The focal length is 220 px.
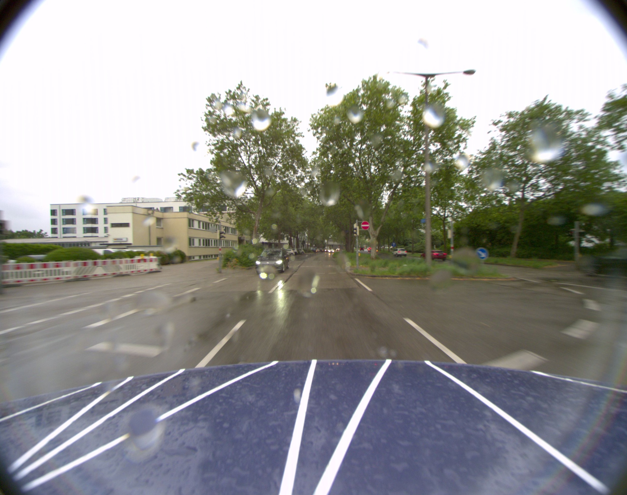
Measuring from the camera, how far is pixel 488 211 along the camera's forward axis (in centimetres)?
2533

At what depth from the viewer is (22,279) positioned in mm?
12125

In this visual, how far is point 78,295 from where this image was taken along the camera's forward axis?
9108 mm

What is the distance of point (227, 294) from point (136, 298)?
10.9ft

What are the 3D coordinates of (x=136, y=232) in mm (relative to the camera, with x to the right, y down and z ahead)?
(-22181, -2216, 27341)

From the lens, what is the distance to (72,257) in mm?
13779

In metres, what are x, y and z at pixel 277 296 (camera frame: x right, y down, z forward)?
(-1.30, 1.61, 7.62)

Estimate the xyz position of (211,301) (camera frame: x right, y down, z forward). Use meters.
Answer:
(-3.41, 1.71, 7.27)

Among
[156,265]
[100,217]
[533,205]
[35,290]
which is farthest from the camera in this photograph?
[100,217]

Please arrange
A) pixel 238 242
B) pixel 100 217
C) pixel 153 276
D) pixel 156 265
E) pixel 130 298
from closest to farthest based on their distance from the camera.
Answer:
1. pixel 130 298
2. pixel 153 276
3. pixel 156 265
4. pixel 238 242
5. pixel 100 217

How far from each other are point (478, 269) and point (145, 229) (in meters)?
35.3

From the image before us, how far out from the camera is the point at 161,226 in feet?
105

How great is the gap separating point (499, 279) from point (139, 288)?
17422 mm

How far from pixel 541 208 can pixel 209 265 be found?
33.2m

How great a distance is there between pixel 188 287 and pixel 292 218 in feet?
104

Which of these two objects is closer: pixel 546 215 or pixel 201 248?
pixel 546 215

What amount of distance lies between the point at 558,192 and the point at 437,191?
867 centimetres

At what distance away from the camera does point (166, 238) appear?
32049 mm

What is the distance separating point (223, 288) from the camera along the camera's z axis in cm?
973

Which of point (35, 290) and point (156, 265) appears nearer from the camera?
point (35, 290)

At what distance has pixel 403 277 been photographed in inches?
436

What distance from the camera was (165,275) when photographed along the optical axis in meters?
14.4

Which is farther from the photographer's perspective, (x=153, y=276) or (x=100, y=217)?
(x=100, y=217)
